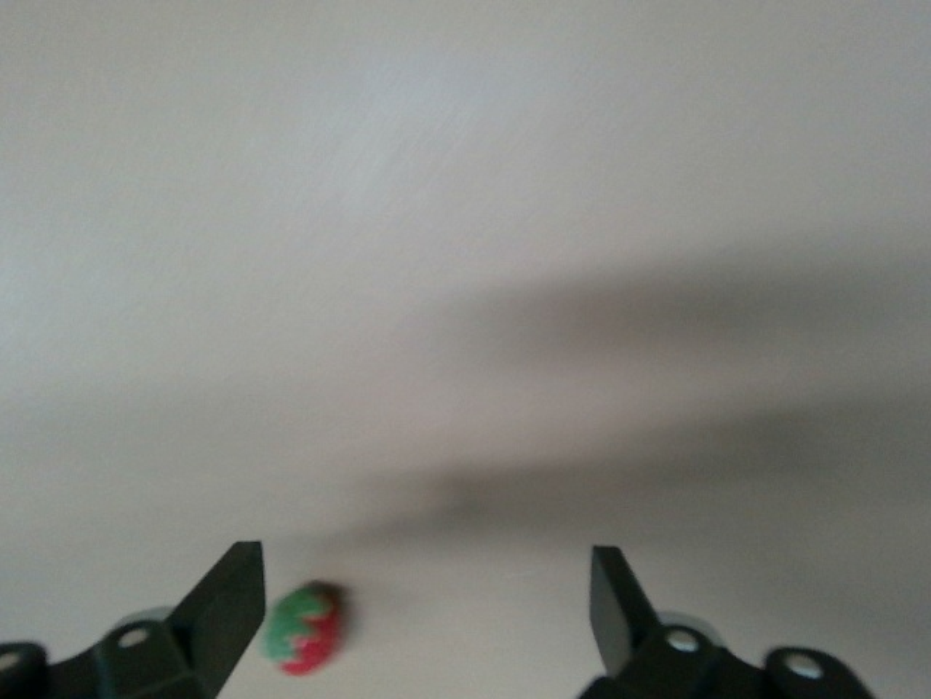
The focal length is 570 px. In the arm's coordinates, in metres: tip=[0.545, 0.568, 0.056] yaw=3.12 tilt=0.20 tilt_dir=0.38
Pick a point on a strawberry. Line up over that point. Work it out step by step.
Strawberry: pixel (304, 628)
Where the gripper would land: (467, 475)
Gap right in the picture ≈ -0.068 m
Gap up in the picture ≈ -0.066 m
Picture right, in the arm's axes = (cos(yaw), sin(yaw)) = (cos(3.12), sin(3.12)) = (-1.000, 0.022)
Picture up, in the arm's axes = (-sin(yaw), cos(yaw)) = (-0.022, -1.000)
Move = gap right × picture right + gap up × picture up = -0.068 × (-1.000, 0.022) + (-0.066) × (-0.022, -1.000) = (0.069, 0.065) m
Target = tip + move = (0.545, 0.568) + (0.069, 0.065) = (0.614, 0.633) m
Length of the move = √(0.069² + 0.065²) = 0.095 m
Lined up before the move (within 0.02 m)? 0.095 ≥ 0.02, so no
